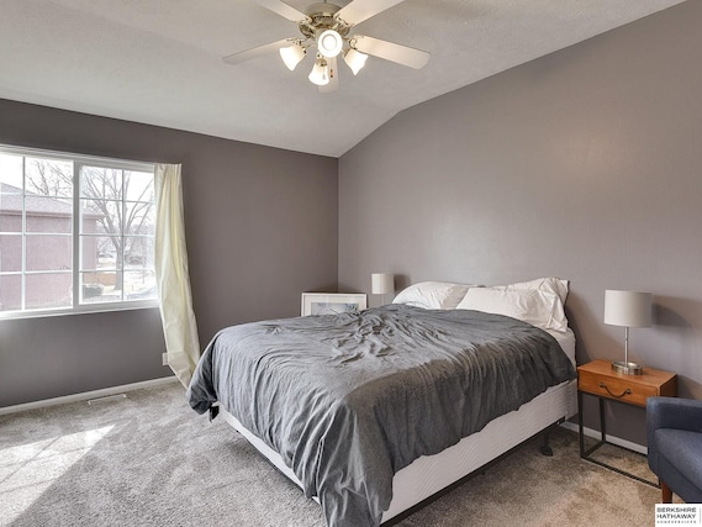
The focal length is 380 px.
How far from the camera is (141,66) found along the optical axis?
9.47 ft

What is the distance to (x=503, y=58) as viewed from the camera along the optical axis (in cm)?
305

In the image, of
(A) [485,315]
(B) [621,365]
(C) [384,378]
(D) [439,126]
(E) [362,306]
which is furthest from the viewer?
(E) [362,306]

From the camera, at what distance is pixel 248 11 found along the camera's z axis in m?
2.39

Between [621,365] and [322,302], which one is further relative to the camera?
[322,302]

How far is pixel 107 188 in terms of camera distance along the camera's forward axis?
3.55 metres

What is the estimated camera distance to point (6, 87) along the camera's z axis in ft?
9.47

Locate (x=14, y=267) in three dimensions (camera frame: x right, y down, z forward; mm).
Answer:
(-2779, 32, 3138)

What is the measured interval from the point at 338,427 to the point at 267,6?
1.94 meters

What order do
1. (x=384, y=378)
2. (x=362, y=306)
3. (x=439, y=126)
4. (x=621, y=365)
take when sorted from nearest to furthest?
(x=384, y=378) → (x=621, y=365) → (x=439, y=126) → (x=362, y=306)

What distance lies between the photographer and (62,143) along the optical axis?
327cm

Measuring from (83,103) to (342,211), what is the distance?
2904mm

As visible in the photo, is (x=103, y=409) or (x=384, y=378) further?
(x=103, y=409)

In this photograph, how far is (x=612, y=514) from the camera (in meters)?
1.89

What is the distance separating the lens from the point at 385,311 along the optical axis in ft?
11.1

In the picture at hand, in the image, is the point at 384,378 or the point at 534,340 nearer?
the point at 384,378

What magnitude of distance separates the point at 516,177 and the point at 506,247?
0.59 meters

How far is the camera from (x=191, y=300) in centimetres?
388

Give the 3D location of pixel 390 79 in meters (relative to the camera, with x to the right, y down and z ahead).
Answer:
(0.35, -1.64, 3.41)

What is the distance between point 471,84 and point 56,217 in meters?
3.88

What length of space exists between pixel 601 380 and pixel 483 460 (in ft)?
3.12

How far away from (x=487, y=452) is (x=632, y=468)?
1.04 m

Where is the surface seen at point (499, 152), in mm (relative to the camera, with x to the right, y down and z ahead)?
(1281, -959, 3316)
